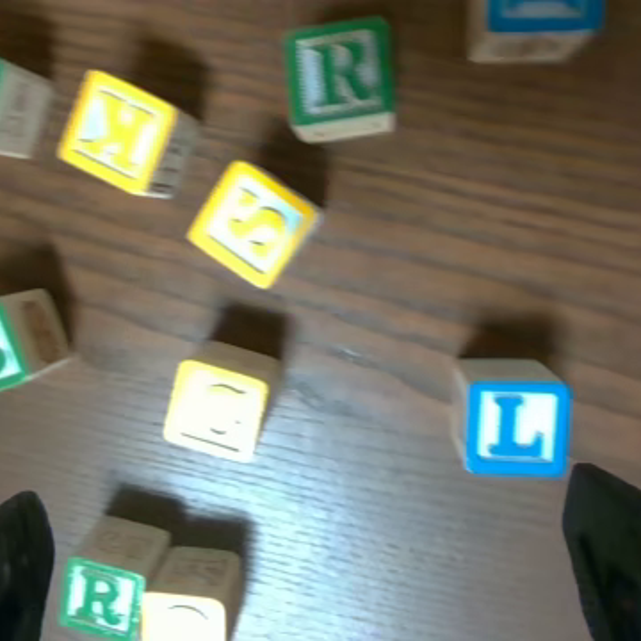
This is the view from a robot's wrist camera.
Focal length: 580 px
> Suppose I flip the picture like a mirror. Where does the blue-framed cube @ [515, 399] land relative to the yellow cube @ [253, 225]: right or left?
Left.
> To list the green-edged cube @ [340, 70] ahead of the blue-framed cube @ [515, 399] when naming things across the image from one edge to the other, which edge, left or right, do you begin at?
Left.
> A scanner reads this picture one horizontal line at a time, beginning with the bottom line. Which of the yellow cube @ [253, 225] or the green-edged cube @ [340, 70] does it reach first?
The yellow cube.
